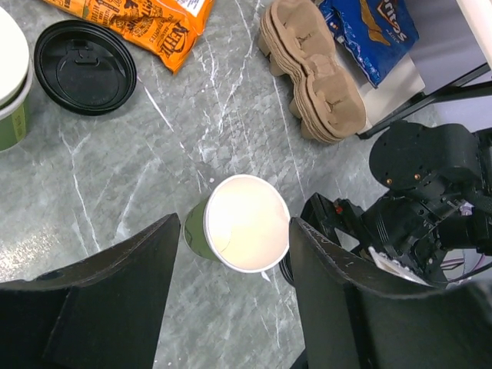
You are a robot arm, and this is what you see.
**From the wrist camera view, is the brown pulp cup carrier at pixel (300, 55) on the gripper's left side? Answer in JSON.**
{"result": false}

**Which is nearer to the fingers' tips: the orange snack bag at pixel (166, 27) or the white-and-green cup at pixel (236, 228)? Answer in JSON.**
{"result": "white-and-green cup"}

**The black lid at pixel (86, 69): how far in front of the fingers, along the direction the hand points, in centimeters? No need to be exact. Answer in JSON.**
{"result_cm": 21}

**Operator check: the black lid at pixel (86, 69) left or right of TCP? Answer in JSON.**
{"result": "left"}

